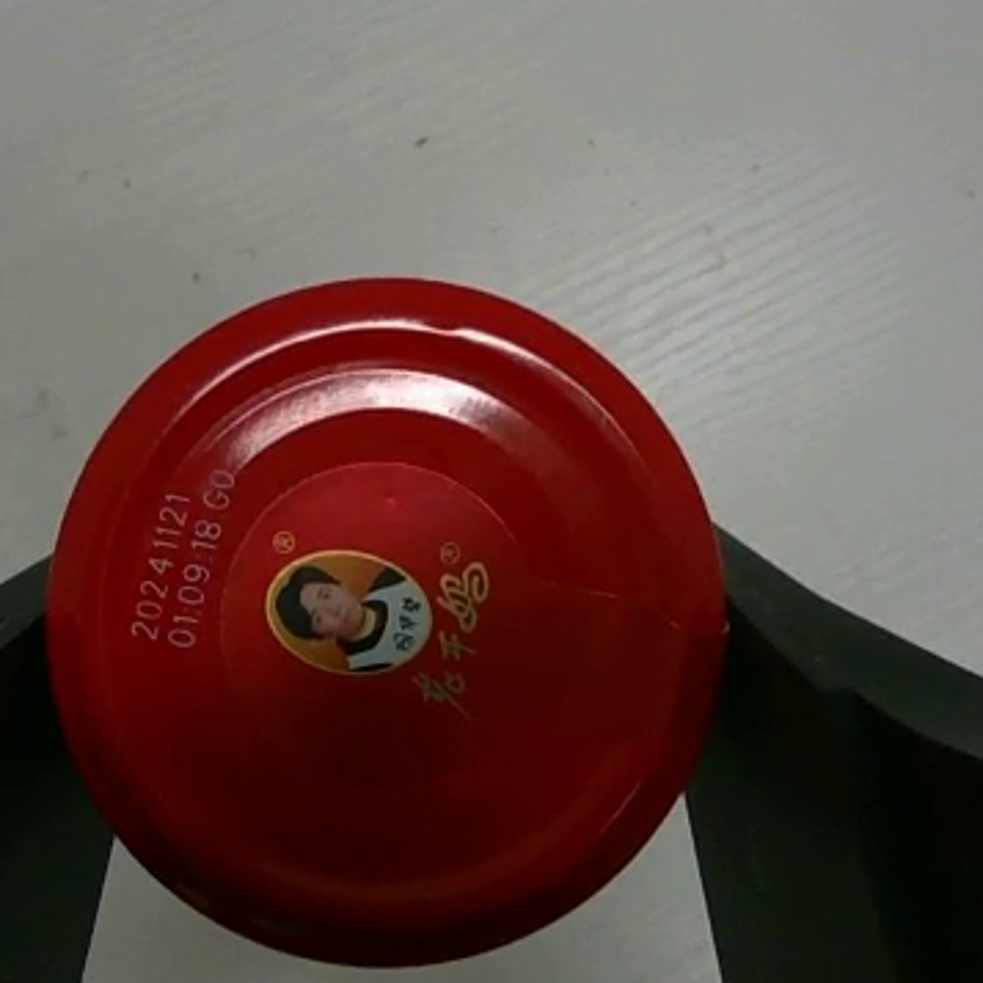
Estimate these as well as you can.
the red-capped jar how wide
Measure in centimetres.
6.1 centimetres
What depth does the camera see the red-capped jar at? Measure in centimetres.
9.7 centimetres
